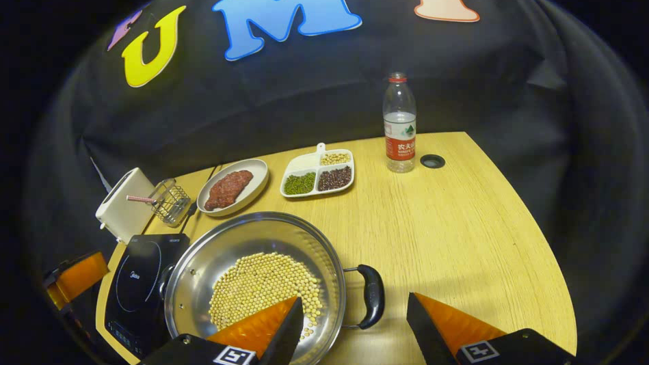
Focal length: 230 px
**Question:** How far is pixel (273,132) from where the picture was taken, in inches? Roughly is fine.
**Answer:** 24

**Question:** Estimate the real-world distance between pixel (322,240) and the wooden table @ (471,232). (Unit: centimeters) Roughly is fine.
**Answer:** 22

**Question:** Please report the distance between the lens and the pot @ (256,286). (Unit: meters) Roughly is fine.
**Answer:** 0.28

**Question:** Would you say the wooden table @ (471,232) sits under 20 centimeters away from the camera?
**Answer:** no

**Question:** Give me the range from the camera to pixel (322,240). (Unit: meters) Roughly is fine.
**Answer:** 0.26

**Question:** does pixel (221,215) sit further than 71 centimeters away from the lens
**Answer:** no

